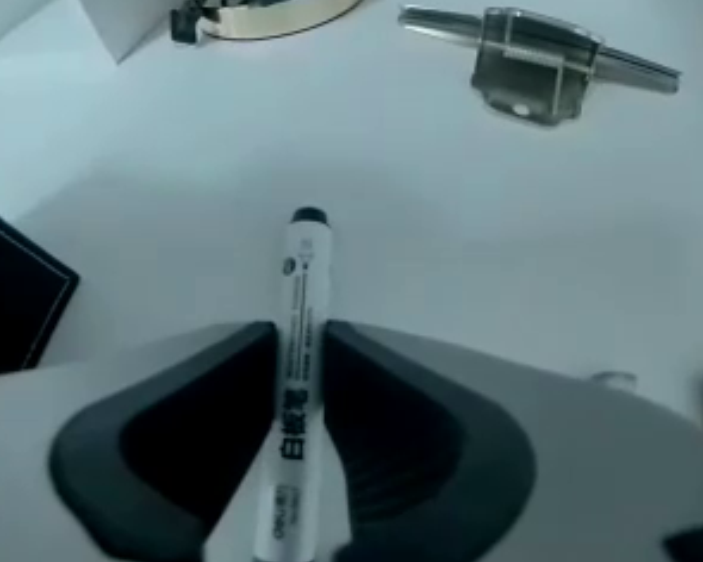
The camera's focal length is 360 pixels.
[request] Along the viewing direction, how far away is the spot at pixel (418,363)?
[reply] Approximately 0.092m
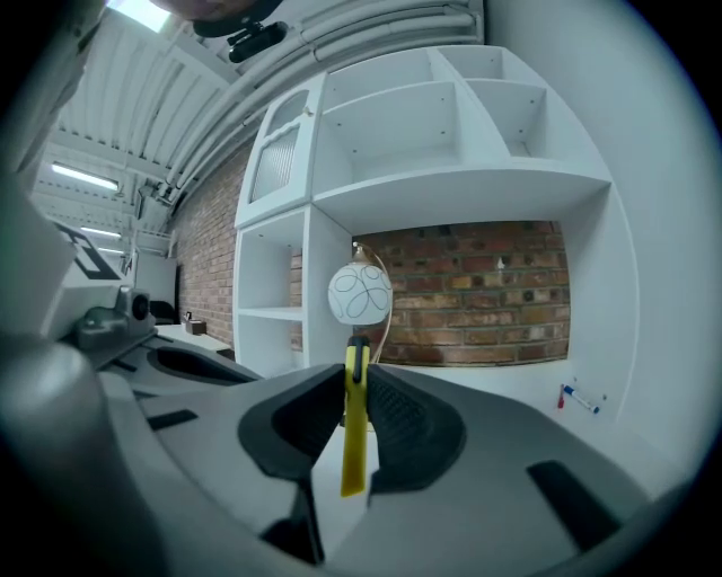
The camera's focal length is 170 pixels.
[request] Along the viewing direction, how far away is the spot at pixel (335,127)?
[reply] Approximately 0.431m
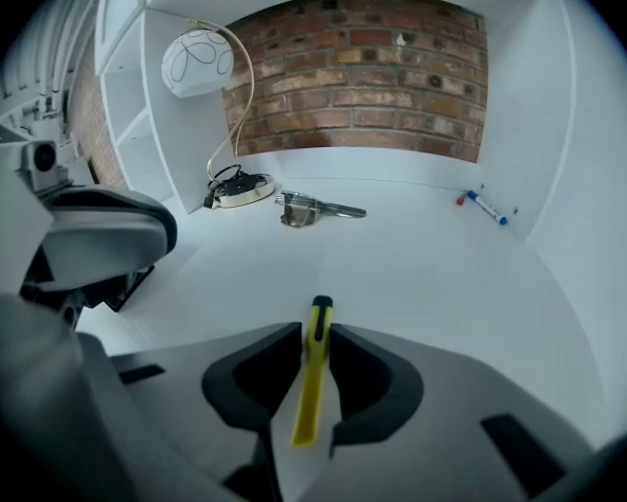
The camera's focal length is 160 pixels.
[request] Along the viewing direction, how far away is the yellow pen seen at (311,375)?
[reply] Approximately 0.095m
